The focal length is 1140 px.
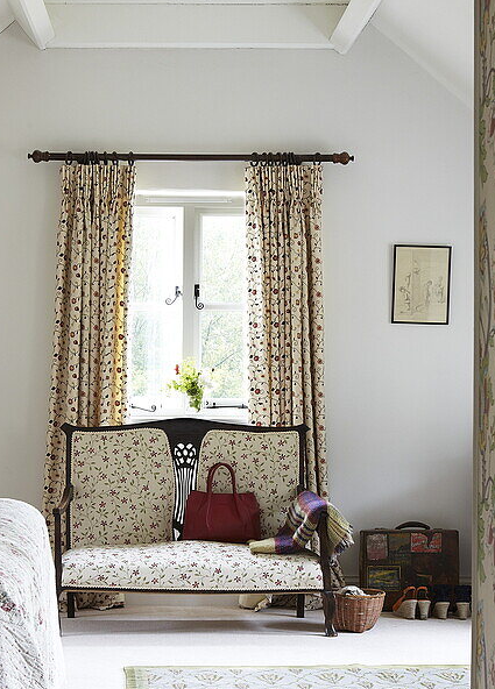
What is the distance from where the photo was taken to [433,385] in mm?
6399

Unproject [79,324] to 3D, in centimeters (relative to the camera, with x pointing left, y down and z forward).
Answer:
(90, -11, 612)

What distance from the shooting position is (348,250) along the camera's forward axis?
20.9ft

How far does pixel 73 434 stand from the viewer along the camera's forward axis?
5.83 metres

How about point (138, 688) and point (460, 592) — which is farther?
point (460, 592)

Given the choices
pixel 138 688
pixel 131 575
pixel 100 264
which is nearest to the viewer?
pixel 138 688

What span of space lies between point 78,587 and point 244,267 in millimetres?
2173

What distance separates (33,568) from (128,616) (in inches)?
94.3

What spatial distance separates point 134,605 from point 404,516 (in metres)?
1.58

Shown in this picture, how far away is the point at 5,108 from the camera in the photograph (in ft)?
20.5

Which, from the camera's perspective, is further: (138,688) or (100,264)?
(100,264)

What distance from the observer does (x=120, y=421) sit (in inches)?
243

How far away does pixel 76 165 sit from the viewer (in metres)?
6.20

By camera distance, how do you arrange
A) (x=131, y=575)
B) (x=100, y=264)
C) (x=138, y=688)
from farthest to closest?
(x=100, y=264) > (x=131, y=575) > (x=138, y=688)

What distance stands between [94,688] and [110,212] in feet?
9.19

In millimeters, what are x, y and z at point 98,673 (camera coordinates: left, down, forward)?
(599, 1324, 4500)

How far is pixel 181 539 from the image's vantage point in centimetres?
576

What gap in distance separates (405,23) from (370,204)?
3.13 ft

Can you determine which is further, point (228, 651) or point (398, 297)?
point (398, 297)

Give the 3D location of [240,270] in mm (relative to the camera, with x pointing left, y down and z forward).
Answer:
(41, -416, 6509)

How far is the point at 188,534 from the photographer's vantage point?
5.73m

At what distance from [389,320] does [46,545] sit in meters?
2.95

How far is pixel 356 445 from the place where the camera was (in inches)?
250
